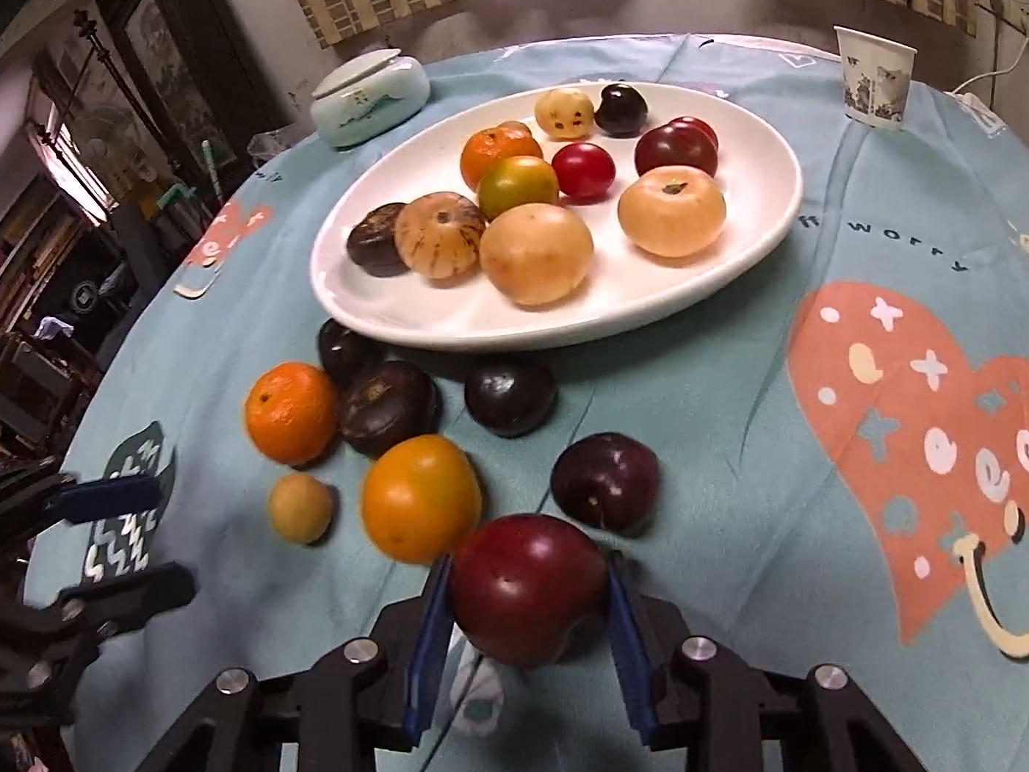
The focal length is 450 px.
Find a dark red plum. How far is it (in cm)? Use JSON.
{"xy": [527, 588], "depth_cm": 9.7}
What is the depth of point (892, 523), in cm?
11.0
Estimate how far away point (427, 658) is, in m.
0.080
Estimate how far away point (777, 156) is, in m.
0.160
